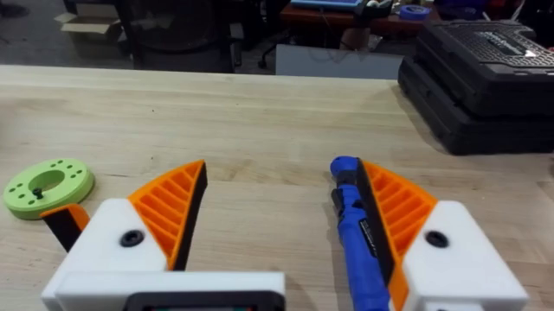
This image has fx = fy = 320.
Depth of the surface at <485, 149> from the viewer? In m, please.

About 0.444 m from the camera.

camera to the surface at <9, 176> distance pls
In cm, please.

About 40.7 cm.

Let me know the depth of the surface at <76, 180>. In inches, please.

Approximately 14.8 in.

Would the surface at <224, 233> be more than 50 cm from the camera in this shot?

No.

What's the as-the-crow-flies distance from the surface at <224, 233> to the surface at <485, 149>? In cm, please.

Best guess: 37.4 cm.

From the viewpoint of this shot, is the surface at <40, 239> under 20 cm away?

No.

